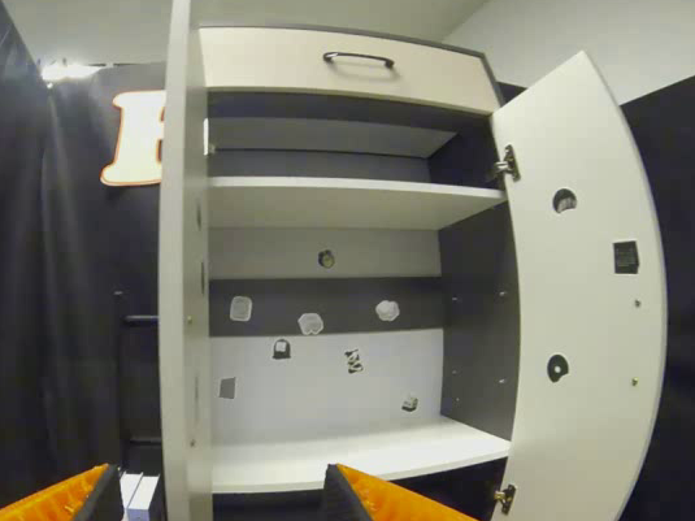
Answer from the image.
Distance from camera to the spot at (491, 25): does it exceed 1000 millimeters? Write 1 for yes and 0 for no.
0
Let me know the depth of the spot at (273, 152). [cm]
41.8 centimeters
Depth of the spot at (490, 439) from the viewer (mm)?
334 millimeters
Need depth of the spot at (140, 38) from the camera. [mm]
466 millimeters
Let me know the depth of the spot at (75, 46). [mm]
432 millimeters
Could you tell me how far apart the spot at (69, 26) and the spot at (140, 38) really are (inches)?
4.6 inches
